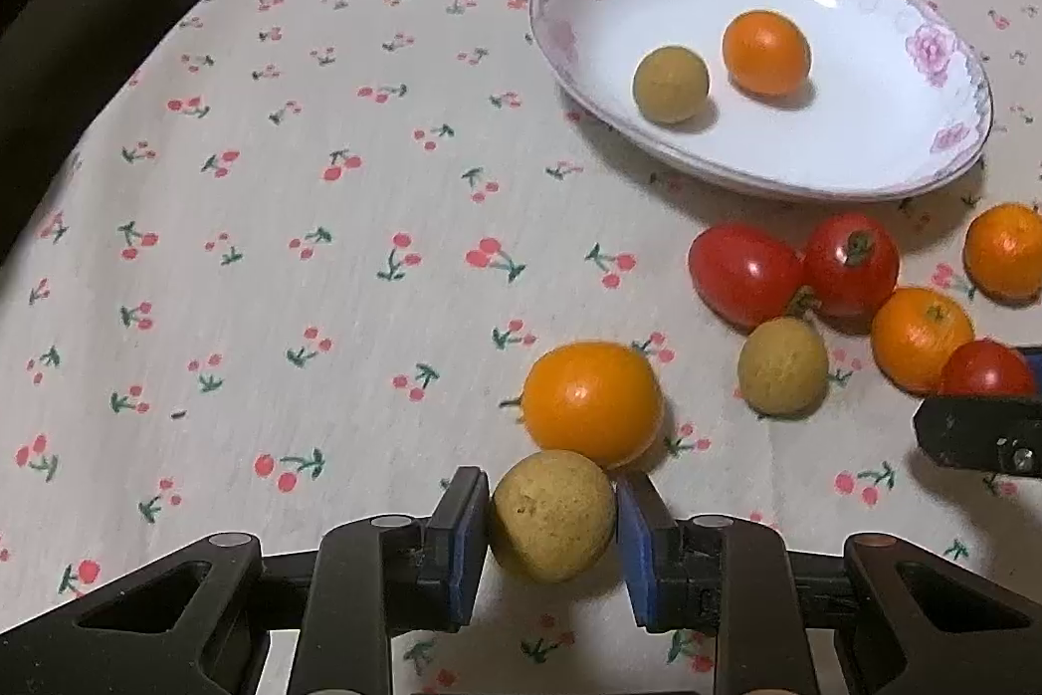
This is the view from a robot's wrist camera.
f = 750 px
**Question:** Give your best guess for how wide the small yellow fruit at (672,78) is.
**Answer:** Looks like 2.7 cm.

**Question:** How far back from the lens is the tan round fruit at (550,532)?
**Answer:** That's 14.0 cm.

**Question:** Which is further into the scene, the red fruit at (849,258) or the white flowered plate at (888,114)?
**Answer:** the white flowered plate

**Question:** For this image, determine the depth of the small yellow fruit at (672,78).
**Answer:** The small yellow fruit at (672,78) sits about 24.7 cm away.

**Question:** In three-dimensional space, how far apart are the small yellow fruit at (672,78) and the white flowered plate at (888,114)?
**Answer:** The distance is about 10.0 cm.

